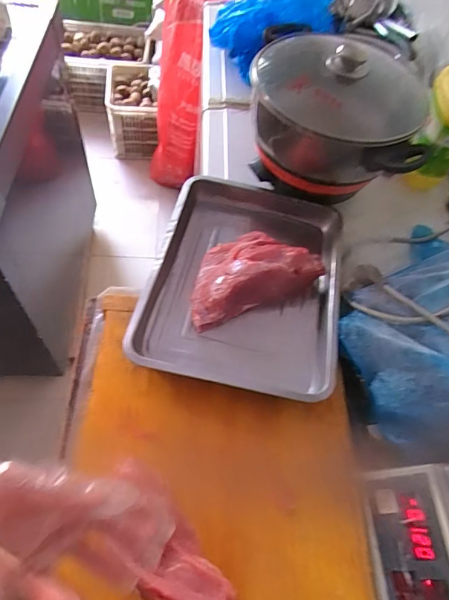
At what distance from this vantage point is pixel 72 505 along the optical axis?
311 mm

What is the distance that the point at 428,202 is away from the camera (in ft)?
2.752

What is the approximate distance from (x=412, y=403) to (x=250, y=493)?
0.234 meters

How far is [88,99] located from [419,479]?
235.9 centimetres

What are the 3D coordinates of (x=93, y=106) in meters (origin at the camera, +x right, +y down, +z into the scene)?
(-0.700, -1.033, 2.232)

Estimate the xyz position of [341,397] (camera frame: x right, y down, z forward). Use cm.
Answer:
(16.9, 14.1, 60.5)

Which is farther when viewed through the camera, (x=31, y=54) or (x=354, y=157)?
(x=31, y=54)

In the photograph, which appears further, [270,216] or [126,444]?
[270,216]

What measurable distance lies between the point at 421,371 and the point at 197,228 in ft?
1.393

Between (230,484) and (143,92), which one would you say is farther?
(143,92)

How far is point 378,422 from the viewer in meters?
0.553

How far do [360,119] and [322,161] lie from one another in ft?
0.380

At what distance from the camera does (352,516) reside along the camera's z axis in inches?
20.24

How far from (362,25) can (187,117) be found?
2.578 feet

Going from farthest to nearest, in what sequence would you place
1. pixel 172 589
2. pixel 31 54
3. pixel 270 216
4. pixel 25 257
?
pixel 25 257 > pixel 31 54 > pixel 270 216 > pixel 172 589

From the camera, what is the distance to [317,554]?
487mm

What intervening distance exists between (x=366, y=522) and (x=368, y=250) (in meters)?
0.453

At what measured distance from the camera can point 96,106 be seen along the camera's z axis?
87.55 inches

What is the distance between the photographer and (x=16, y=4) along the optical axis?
111.4cm

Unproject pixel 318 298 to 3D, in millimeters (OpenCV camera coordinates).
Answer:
(156, -3, 694)

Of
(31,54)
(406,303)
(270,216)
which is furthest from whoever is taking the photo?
(31,54)

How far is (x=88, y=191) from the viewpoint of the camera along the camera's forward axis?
6.012 feet

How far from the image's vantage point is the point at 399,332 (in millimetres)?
580
